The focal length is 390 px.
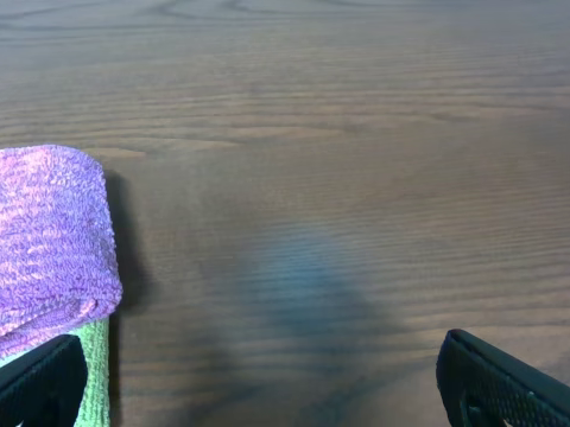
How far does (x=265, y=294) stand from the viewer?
226 millimetres

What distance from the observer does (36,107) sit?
329mm

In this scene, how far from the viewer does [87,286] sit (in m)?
0.165

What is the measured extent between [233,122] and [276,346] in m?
0.192

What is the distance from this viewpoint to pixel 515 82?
1.214 ft

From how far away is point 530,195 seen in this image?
0.284m

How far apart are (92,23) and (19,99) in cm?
15.0

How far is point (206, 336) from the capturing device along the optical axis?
209mm

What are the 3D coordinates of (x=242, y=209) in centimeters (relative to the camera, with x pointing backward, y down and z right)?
(-26.5, -0.3, -3.0)

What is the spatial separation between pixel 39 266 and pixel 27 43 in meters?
0.363

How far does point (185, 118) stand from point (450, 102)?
0.758 ft

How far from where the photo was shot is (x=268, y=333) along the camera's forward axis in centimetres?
21.1

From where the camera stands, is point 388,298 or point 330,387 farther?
point 388,298

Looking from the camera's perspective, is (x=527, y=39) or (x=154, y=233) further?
(x=527, y=39)

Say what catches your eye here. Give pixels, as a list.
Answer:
- green cloth (94, 355)

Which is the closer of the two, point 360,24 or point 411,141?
point 411,141

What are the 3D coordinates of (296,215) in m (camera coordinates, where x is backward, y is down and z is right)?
(-0.264, 0.001, 0.007)

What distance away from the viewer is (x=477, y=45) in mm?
410
